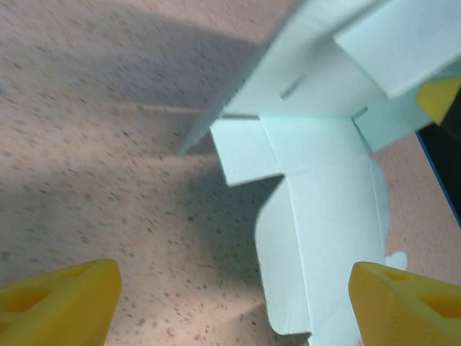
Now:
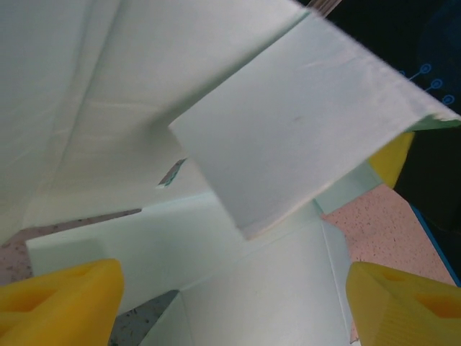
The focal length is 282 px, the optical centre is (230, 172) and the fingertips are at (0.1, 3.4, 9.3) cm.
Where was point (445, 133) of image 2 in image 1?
out of view
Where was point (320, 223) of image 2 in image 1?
[368, 158]
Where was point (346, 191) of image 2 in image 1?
[392, 131]
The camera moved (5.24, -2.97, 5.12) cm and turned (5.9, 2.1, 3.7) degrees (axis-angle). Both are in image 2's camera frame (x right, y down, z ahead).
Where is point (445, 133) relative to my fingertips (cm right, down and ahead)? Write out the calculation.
Match in image 1: out of view, so can't triangulate
Estimated depth ≈ 14.4 cm
Right of the camera ≈ 11.2 cm
Down from the camera ≈ -2.0 cm
From the fingertips = (right, down, depth) − fingertips = (11.2, -2.0, 14.4) − (0.1, 3.4, 9.3) = (11.1, -5.4, 5.1) cm
Is that point where the fingertips would close? no
